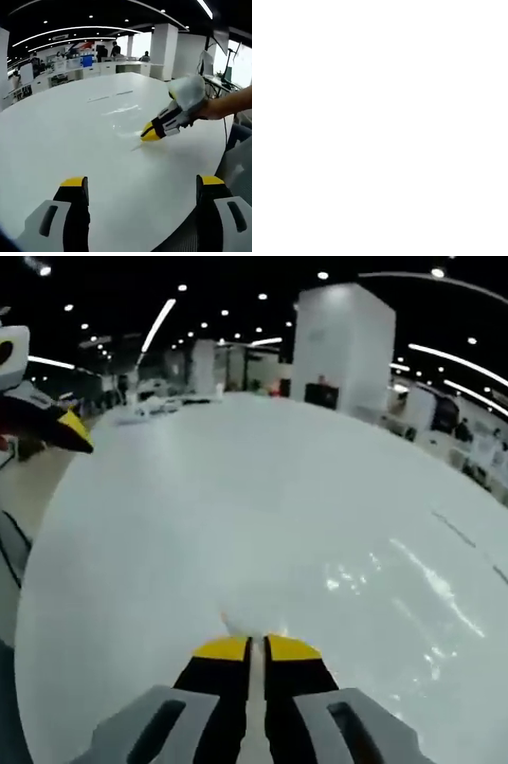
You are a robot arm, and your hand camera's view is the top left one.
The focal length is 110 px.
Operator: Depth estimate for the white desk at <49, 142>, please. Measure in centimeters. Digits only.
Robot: 30.4
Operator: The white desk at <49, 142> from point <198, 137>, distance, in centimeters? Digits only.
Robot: 51.1
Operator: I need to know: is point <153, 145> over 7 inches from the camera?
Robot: yes
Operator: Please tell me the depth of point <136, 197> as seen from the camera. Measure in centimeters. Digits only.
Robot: 18.6
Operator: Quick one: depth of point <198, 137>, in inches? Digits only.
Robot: 12.8
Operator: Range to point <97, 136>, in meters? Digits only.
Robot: 0.335
